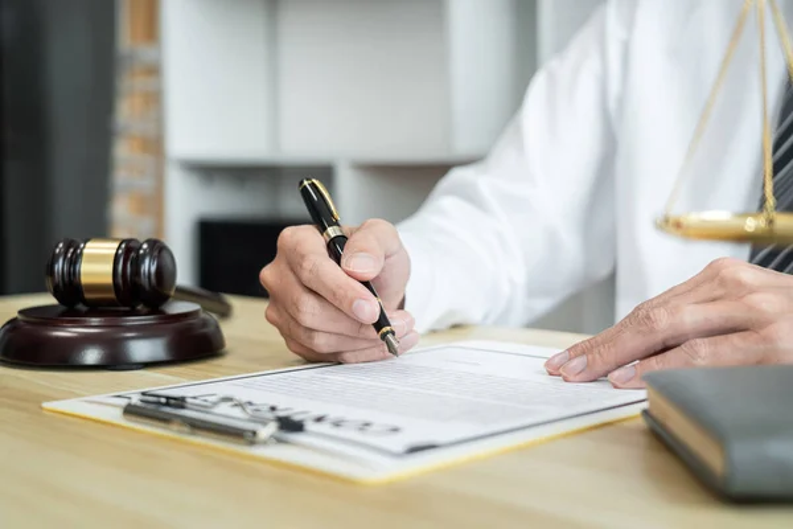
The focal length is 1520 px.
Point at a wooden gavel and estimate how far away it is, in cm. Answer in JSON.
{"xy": [120, 275], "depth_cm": 97.2}
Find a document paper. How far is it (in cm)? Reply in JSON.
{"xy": [399, 410], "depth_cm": 77.6}
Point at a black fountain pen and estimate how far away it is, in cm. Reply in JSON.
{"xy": [337, 245], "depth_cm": 98.0}
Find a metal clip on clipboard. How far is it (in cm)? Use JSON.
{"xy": [208, 419], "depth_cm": 75.2}
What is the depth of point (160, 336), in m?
0.961
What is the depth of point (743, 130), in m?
1.396
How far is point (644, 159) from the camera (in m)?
1.466
